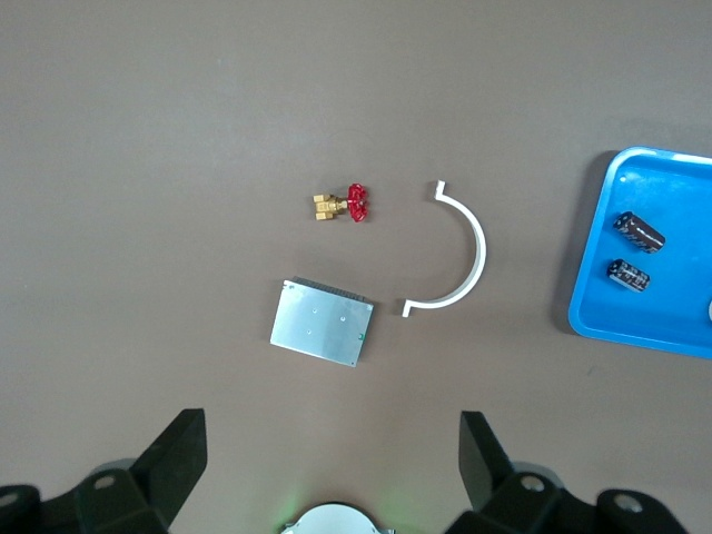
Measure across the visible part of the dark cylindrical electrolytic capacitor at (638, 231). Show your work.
Actual size ~ 6.6 cm
Edge pixels: (619, 217), (660, 248)
Size in the image = sqrt((660 - 619)**2 + (248 - 217)**2) = 51 px
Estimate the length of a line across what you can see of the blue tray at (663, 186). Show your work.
Actual size ~ 26.2 cm
Edge pixels: (638, 345), (671, 153)
Size in the image = sqrt((671 - 638)**2 + (345 - 153)**2) = 195 px
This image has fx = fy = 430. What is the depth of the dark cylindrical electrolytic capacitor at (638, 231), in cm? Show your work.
Distance from the camera = focal length * actual size / size in the image = 430 * 6.6 / 51 = 55.6 cm
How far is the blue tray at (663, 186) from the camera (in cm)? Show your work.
Distance from the camera = focal length * actual size / size in the image = 430 * 26.2 / 195 = 57.8 cm
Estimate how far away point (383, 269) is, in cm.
63.4
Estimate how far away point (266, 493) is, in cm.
72.0
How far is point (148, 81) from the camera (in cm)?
60.0
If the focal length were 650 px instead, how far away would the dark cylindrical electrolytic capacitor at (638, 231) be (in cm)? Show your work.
Distance from the camera = focal length * actual size / size in the image = 650 * 6.6 / 51 = 84.1 cm
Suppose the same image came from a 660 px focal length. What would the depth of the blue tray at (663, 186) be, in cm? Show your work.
Distance from the camera = focal length * actual size / size in the image = 660 * 26.2 / 195 = 88.7 cm
